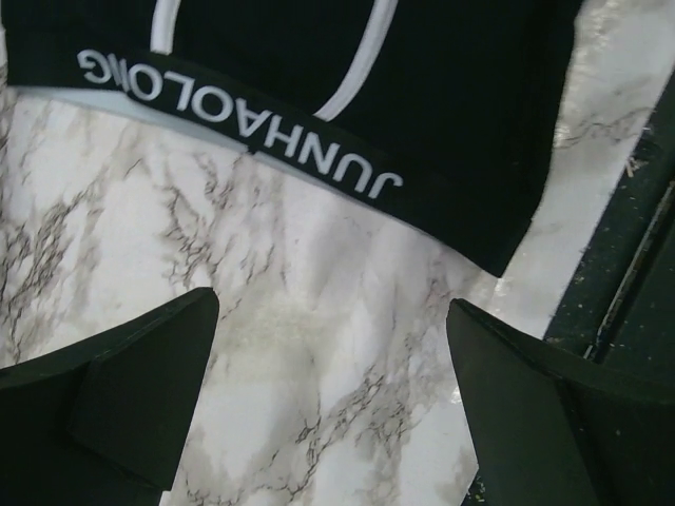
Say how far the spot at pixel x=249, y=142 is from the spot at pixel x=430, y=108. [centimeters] Just about 9.9cm.
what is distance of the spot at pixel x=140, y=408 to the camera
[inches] Estimated at 3.8in.
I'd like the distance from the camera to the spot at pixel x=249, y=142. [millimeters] The spot at pixel x=249, y=142 sits about 228mm away.
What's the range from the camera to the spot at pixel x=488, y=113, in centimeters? 20.3cm from the camera.
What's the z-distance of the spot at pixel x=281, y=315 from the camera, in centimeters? 24.4cm or so.
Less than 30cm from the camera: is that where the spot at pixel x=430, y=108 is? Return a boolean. true
